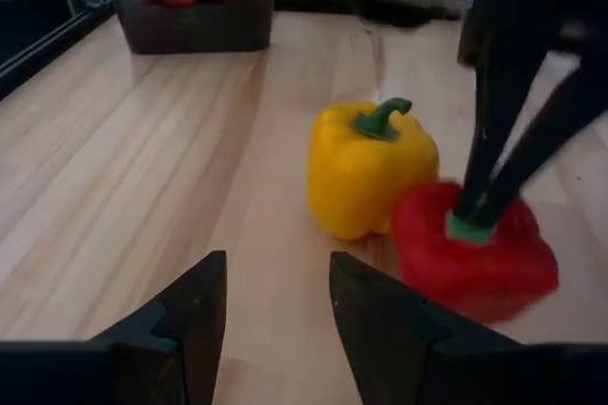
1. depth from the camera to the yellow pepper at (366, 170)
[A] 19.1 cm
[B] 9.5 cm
[A]
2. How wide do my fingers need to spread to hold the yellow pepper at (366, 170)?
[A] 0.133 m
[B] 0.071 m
[B]
